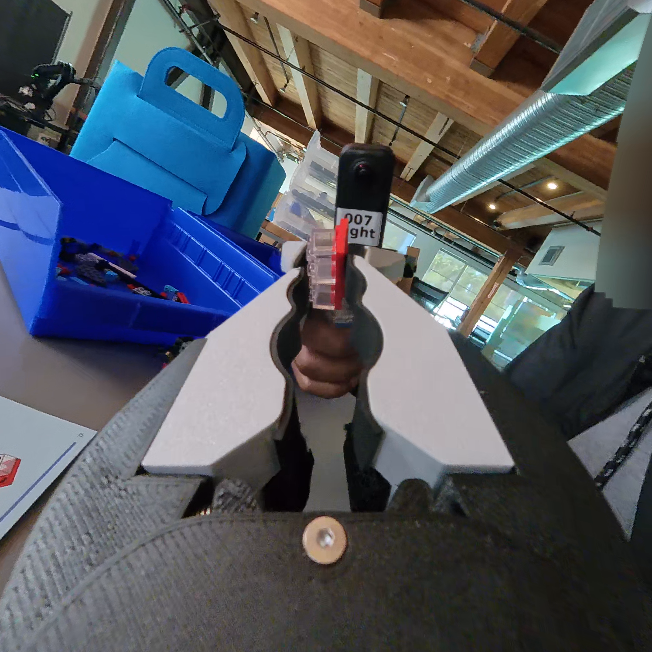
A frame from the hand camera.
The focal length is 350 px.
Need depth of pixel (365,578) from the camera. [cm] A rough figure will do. Approximately 5cm
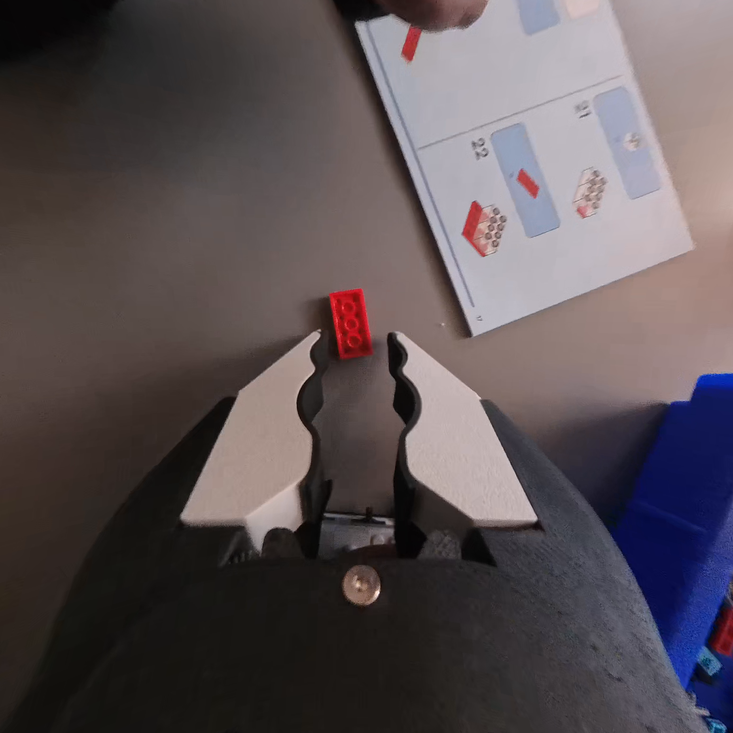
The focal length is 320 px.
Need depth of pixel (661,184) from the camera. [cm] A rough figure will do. Approximately 17cm
